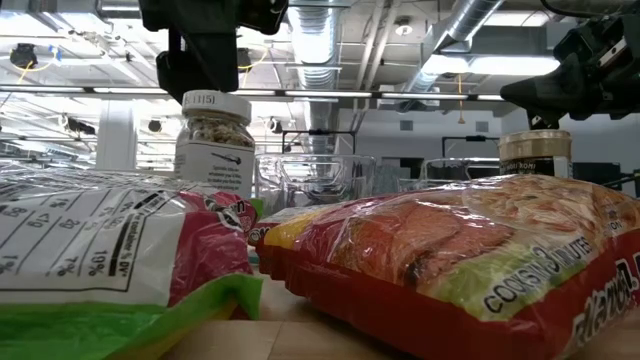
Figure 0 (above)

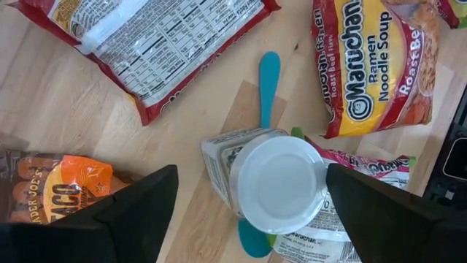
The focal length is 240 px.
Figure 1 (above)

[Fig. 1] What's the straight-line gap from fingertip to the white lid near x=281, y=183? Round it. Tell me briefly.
Approximately 1cm.
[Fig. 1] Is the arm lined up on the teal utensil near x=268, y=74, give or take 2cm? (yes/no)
No.
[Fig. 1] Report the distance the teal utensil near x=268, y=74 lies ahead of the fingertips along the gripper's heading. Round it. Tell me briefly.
12cm from the fingertips.
